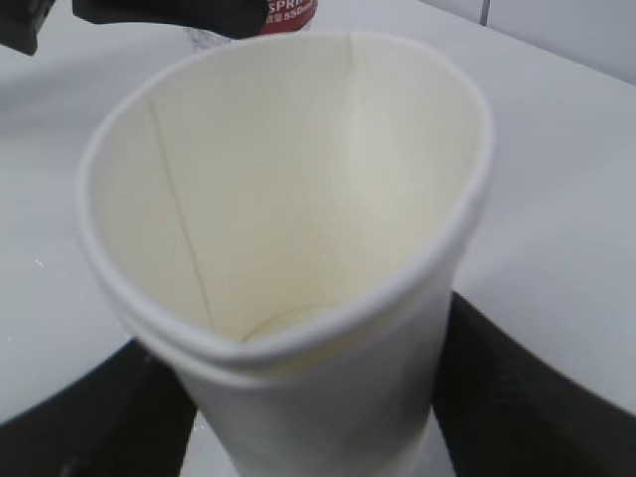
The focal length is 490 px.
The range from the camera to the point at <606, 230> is 9.9 in.
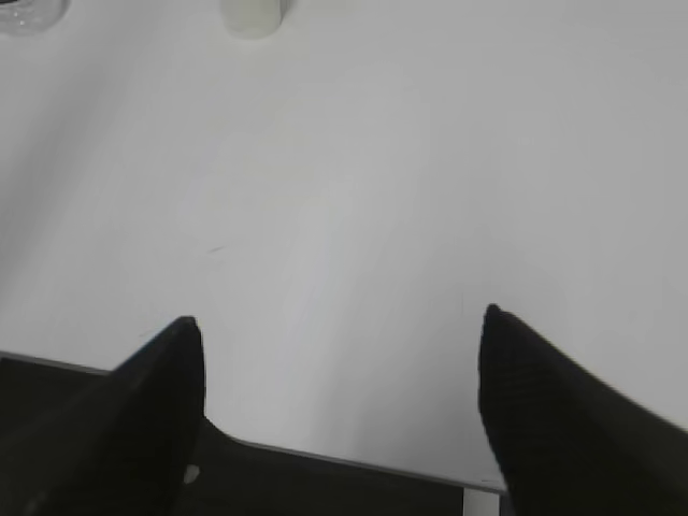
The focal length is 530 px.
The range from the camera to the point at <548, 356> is 3.8 in.
